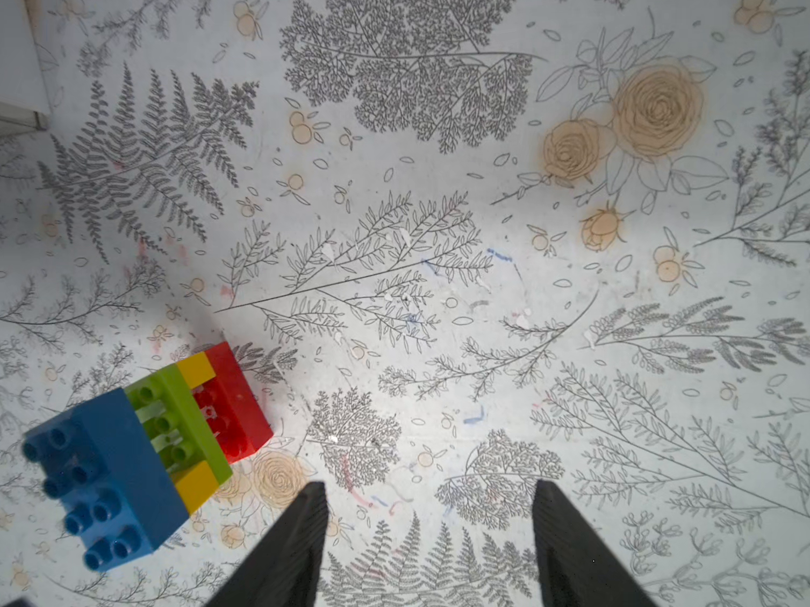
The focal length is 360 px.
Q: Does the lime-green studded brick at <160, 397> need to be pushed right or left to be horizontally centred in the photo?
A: right
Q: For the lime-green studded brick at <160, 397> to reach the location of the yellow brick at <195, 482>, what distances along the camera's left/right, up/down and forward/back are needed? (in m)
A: 0.018 m to the right; 0.037 m down; 0.002 m back
